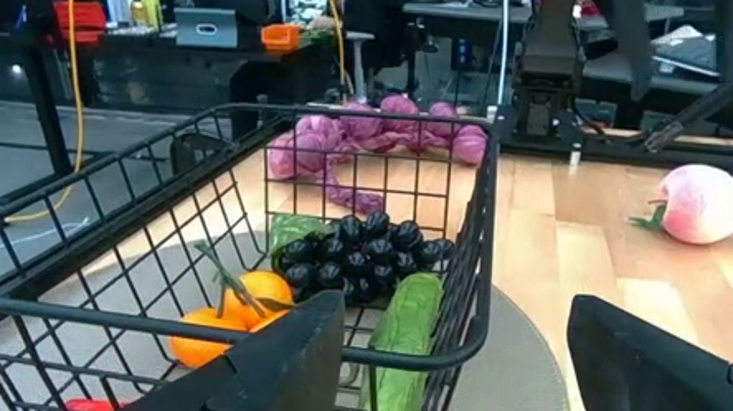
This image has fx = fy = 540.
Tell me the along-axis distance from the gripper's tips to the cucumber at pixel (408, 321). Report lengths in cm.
19.9
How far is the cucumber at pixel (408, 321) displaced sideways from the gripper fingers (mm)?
left 12
